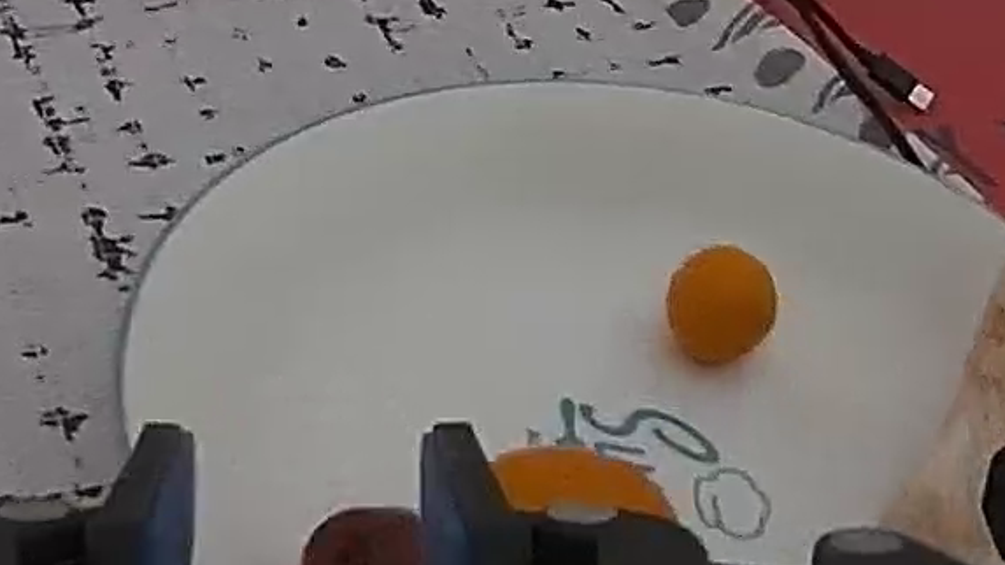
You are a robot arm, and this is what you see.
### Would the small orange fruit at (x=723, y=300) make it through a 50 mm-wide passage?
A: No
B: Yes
B: Yes

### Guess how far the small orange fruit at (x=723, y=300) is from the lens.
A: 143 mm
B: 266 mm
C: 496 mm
B: 266 mm

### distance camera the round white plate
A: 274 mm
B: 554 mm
A: 274 mm

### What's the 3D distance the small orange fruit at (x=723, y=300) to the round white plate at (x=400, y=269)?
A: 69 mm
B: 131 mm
A: 69 mm

